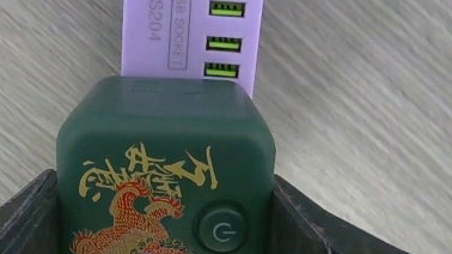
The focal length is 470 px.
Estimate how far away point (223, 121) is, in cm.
11.7
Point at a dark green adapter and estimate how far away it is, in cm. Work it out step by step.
Location: (166, 159)
Endpoints: (58, 189), (270, 197)
Size in pixels = √((270 − 58)² + (197 − 189)²) = 212 px
Physical size ≈ 5.4 cm
Depth = focal length × physical size / size in pixels = 470 × 5.4 / 212 = 12.0 cm
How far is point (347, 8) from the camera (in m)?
0.19
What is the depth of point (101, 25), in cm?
19.8
